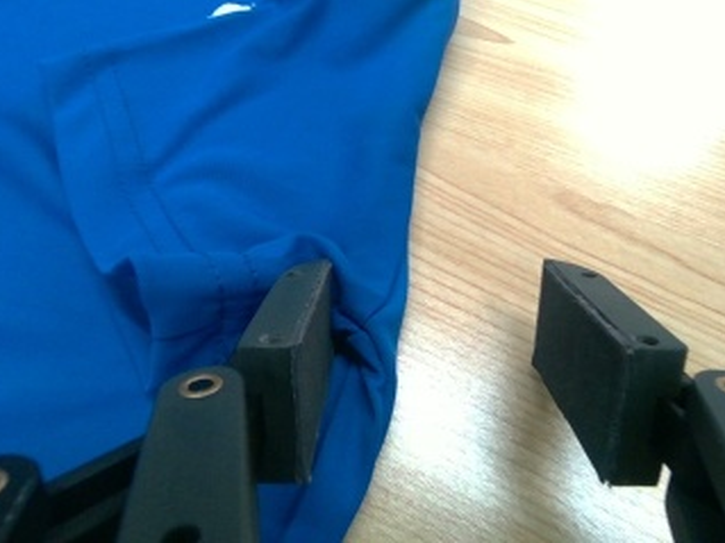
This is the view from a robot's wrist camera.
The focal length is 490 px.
What's the depth to pixel (19, 130)?
approx. 142 mm
Between pixel (673, 112) and pixel (369, 260), how far is it?
approx. 111 mm
I want to know how far pixel (673, 112) is from the camera.
approx. 143 mm
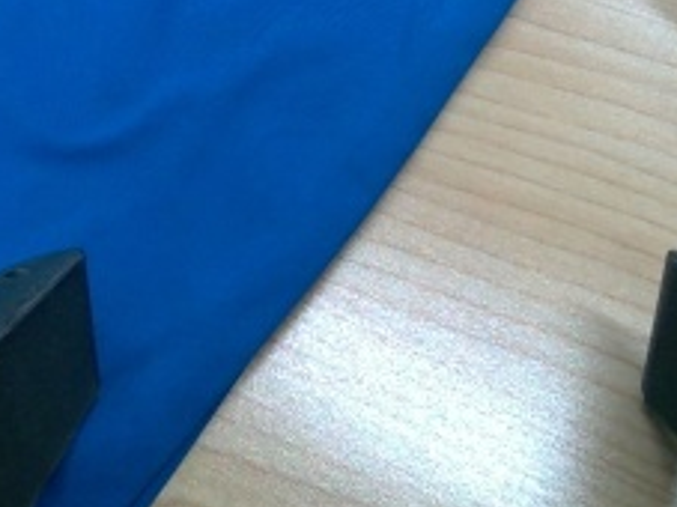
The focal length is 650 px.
What's the depth to pixel (123, 433)?
approx. 97 mm
Between pixel (159, 102) and pixel (123, 433), how far is it?
approx. 64 mm
I want to know how far pixel (448, 386) is from the camera.
approx. 103 mm
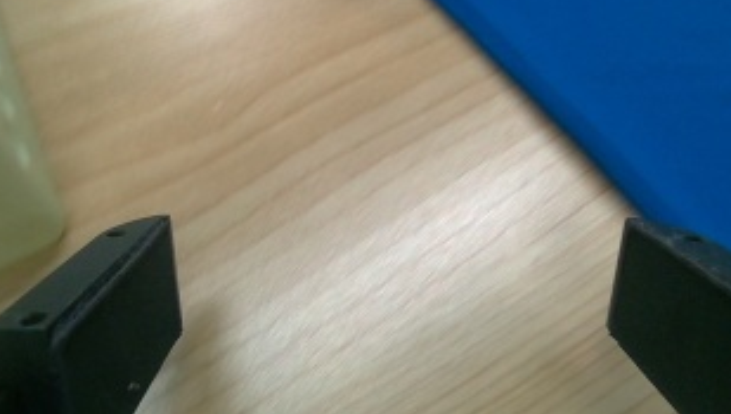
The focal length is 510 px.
What's the depth to pixel (398, 292)?
approx. 115 mm
Between pixel (299, 285) and pixel (398, 292), how far is it?
approx. 22 mm
I want to know how far pixel (299, 285) is from the camera.
approx. 115 mm
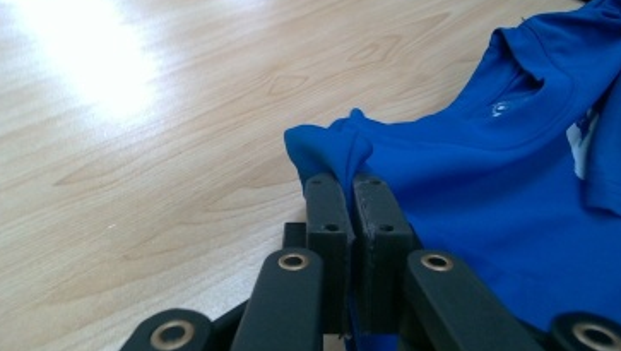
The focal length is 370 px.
What's the depth to pixel (365, 86)?
approx. 249 mm
Between pixel (553, 343) and pixel (257, 48), how far is it?
approx. 249 mm
I want to know how far pixel (113, 331) is from the camera.
approx. 139 mm
